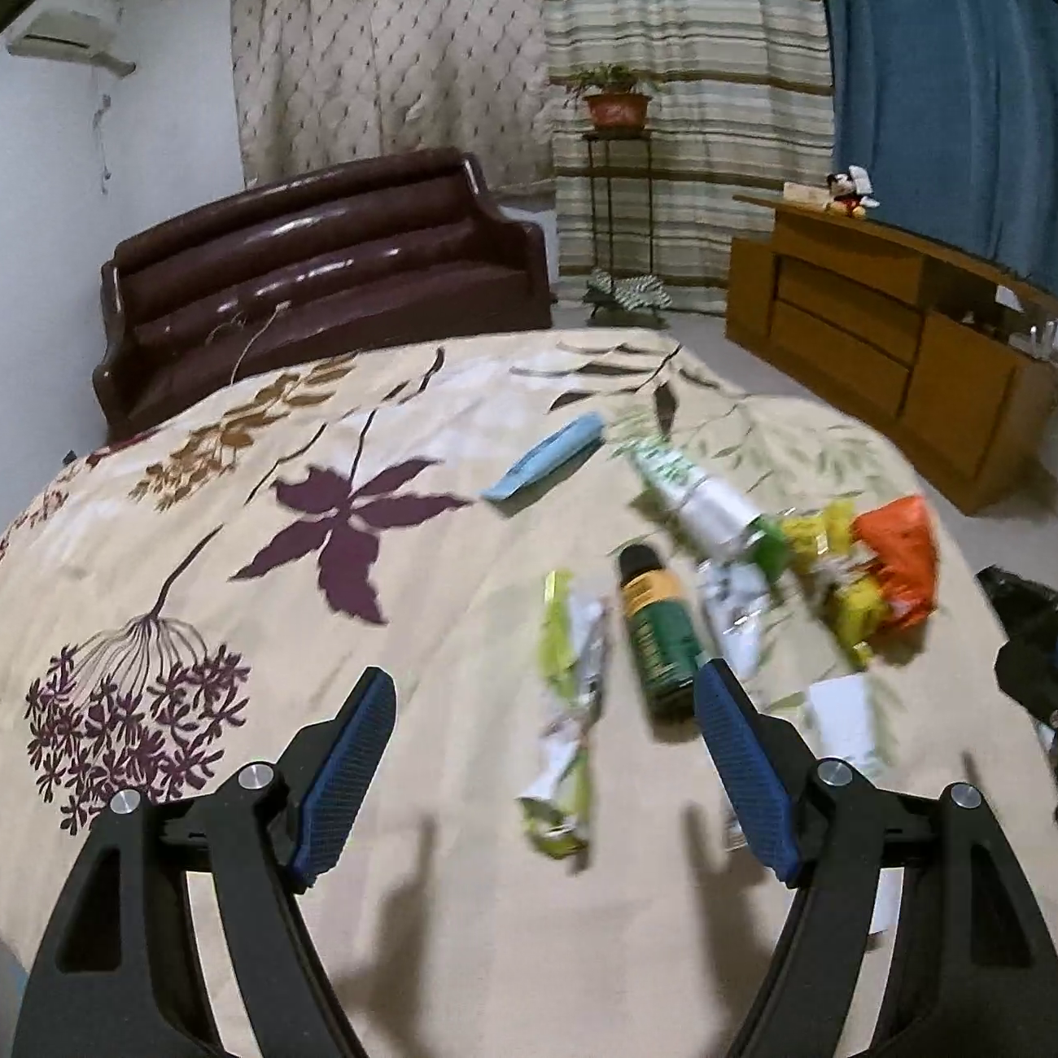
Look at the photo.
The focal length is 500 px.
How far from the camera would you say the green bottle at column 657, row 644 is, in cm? About 16.0 centimetres.
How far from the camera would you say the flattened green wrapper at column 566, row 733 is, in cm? About 15.3 centimetres.
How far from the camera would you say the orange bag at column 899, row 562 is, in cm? About 15.9 centimetres.
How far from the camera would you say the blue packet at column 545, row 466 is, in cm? About 25.4 centimetres.
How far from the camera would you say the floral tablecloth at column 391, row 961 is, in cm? About 10.0 centimetres.
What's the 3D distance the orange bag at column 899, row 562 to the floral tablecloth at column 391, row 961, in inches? Straight line: 8.7 inches.
